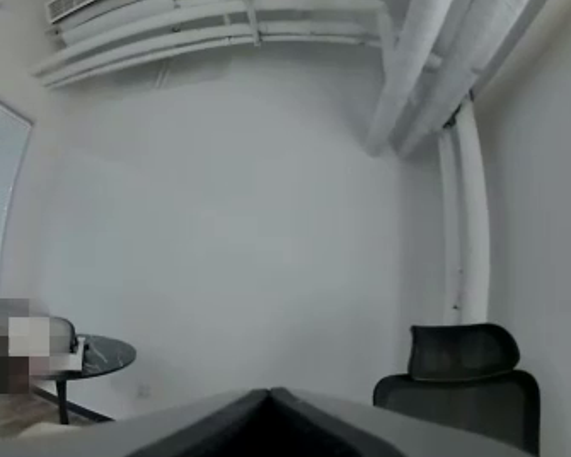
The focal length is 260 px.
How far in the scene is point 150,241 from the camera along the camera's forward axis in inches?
62.84

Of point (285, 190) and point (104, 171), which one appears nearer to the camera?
point (285, 190)

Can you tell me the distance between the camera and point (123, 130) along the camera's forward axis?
1867 mm

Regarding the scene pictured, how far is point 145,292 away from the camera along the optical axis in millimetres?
1514

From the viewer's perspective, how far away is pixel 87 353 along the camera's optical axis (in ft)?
3.076

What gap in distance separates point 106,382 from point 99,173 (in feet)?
5.362

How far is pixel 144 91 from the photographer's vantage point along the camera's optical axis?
6.409ft

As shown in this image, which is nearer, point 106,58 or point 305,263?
point 305,263

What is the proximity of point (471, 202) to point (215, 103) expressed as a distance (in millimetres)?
1741

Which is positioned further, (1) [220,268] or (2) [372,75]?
(2) [372,75]

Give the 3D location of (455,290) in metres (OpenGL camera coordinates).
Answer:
(0.757, -0.255, -1.015)

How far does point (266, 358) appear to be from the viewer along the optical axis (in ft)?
4.478

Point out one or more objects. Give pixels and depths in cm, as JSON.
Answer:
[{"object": "chair", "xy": [466, 384], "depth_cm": 55.8}]

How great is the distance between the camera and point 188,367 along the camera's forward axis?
138.0 centimetres

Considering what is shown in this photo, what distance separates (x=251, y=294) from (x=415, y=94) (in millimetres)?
1469

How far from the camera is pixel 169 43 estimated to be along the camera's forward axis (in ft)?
5.282

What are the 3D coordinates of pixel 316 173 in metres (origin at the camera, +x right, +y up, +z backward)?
(0.192, 0.347, -1.608)

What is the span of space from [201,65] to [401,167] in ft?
5.761
